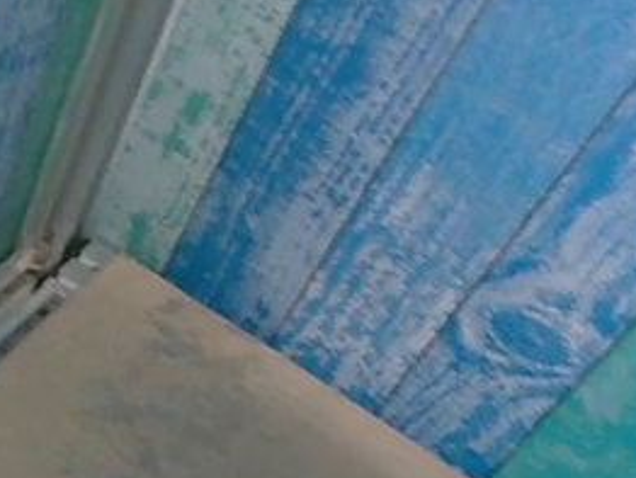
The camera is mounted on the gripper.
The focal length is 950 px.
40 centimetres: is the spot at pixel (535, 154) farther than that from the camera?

Yes.

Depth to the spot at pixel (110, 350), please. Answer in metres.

About 0.606 metres.

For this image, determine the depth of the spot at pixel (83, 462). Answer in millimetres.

About 532 millimetres.

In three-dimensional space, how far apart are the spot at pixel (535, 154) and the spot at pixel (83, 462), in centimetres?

About 32.3 centimetres.

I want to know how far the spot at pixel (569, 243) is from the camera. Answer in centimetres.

About 60.0 centimetres.

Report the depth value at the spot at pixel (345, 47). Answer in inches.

About 23.3 inches.

